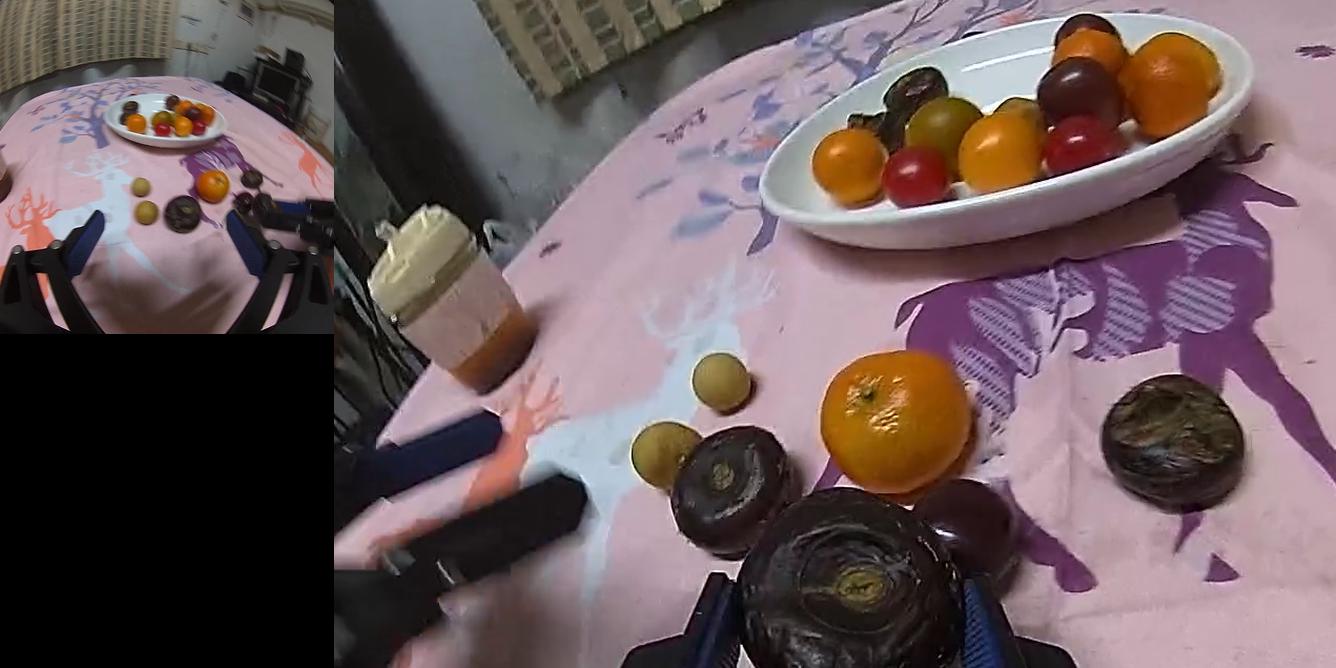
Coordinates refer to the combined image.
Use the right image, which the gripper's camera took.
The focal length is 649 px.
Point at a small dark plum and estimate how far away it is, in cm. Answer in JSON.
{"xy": [974, 522], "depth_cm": 14.5}
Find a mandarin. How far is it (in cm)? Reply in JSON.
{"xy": [896, 422], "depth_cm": 17.0}
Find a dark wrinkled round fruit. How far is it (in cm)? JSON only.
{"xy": [854, 617], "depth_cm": 10.7}
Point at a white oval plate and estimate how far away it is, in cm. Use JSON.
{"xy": [1058, 217], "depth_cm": 21.0}
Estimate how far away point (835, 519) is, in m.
0.122
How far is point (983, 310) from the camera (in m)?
0.218
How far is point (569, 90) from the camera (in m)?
1.219
